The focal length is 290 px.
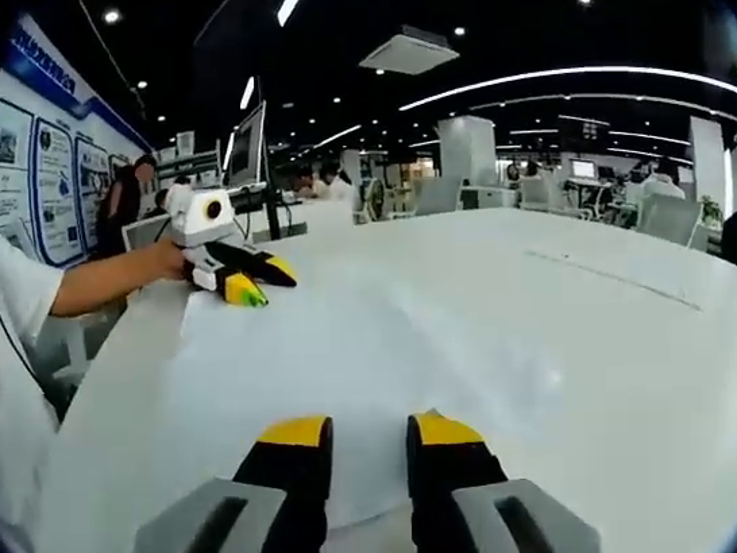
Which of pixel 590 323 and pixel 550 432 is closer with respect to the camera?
pixel 550 432

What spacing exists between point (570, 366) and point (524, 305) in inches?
3.67

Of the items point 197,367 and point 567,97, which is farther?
point 567,97

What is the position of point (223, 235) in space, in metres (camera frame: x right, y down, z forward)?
(-0.191, -0.056, 0.339)

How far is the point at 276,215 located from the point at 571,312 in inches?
35.64

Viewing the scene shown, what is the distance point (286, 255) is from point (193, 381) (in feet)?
1.143

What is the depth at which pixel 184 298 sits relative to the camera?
0.320 m

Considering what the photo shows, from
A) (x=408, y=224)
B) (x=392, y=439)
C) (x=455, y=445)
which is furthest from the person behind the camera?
(x=408, y=224)

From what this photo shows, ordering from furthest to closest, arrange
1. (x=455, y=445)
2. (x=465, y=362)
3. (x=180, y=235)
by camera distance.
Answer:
(x=180, y=235) > (x=465, y=362) > (x=455, y=445)

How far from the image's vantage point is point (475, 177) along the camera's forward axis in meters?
6.141

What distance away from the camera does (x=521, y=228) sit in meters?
0.593

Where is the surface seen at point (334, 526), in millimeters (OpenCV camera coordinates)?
(-13, 89, 72)

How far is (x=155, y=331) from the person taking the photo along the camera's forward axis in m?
0.232

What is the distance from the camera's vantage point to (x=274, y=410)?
0.134 m

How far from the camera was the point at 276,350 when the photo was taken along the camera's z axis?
19.3cm

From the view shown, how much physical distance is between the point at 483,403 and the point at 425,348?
2.43 inches

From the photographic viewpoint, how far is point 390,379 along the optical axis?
15.5cm

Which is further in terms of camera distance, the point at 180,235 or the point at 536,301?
the point at 180,235

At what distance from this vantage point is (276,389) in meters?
0.151

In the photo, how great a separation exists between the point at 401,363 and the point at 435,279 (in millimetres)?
157

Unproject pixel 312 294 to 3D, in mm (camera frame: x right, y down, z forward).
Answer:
(-58, 19, 293)

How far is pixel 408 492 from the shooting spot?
8.2cm

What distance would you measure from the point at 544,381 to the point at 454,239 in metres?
0.397
